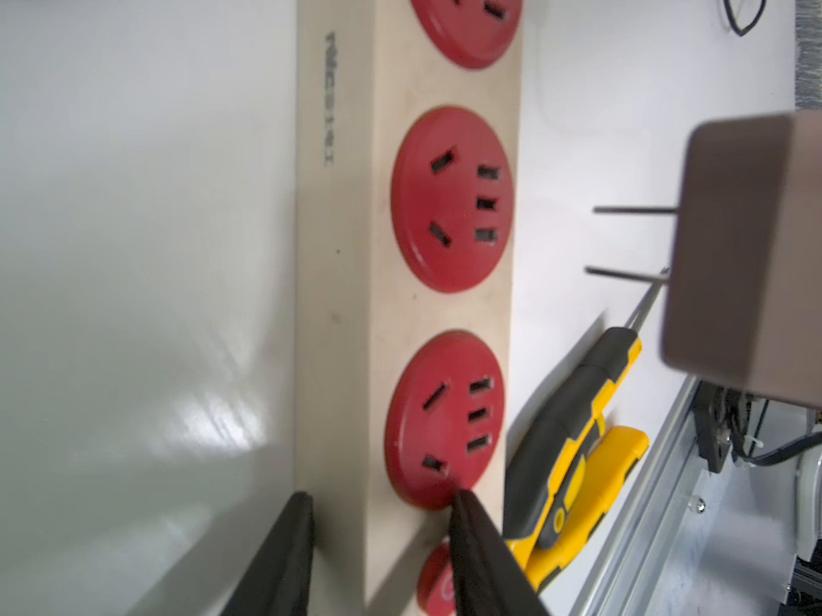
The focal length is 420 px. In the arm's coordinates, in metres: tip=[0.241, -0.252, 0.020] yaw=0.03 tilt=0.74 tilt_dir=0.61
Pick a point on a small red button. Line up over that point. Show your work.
Small red button: at (434, 586)
Going straight down, the gripper lands at: (383, 514)
Gap right in the picture ≈ 0.004 m
Gap up in the picture ≈ -0.011 m
Picture right, in the arm's axes = (cos(yaw), sin(yaw)) = (cos(0.03), sin(0.03)) = (1.000, 0.030)
Picture up, in the arm's axes = (-sin(yaw), cos(yaw)) = (-0.030, 1.000)
Move = gap right × picture right + gap up × picture up = 0.004 × (1.000, 0.030) + (-0.011) × (-0.030, 1.000) = (0.004, -0.011) m
Target = tip + move = (0.241, -0.252) + (0.004, -0.011) = (0.245, -0.263) m
Length of the move = √(0.004² + (-0.011)²) = 0.012 m
Already lined up (within 0.02 m)? 0.012 < 0.02, so yes
